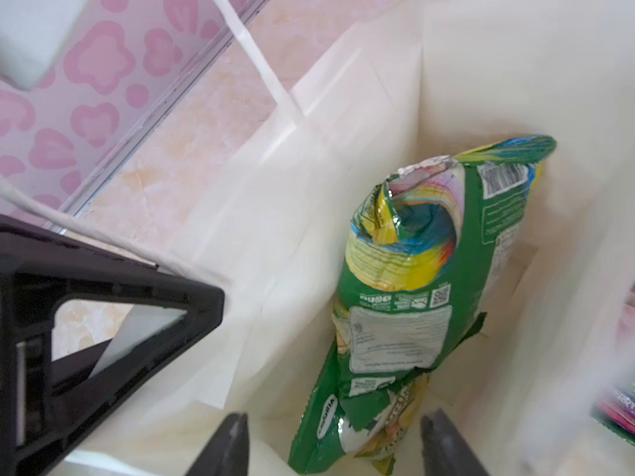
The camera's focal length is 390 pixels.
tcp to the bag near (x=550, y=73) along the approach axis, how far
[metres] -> 0.128m ahead.
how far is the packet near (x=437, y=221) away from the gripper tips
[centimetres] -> I'd put it at 11.9cm.
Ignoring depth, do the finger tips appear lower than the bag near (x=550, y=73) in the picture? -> Yes.
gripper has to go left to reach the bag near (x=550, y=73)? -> no
